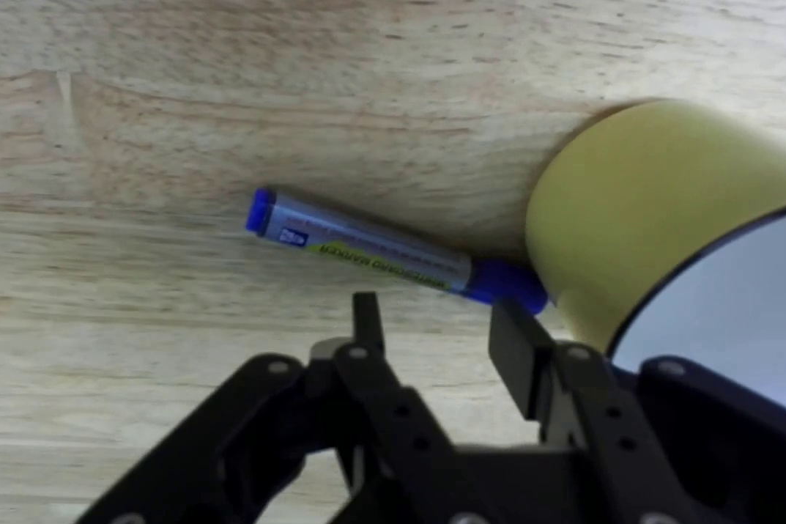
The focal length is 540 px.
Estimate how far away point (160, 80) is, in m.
0.180
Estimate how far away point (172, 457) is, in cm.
9.1
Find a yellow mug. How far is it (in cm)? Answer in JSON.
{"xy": [669, 206], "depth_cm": 13.8}
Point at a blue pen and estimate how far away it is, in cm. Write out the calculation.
Position in the image: (288, 220)
Endpoints: (392, 273), (405, 234)
Apparent span = √((405 - 392)² + (273 - 234)²) = 41 px
Physical span ≈ 1.6 cm
Distance = focal length × physical span / apparent span = 540 × 1.6 / 41 = 21.1 cm
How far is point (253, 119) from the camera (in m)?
0.189
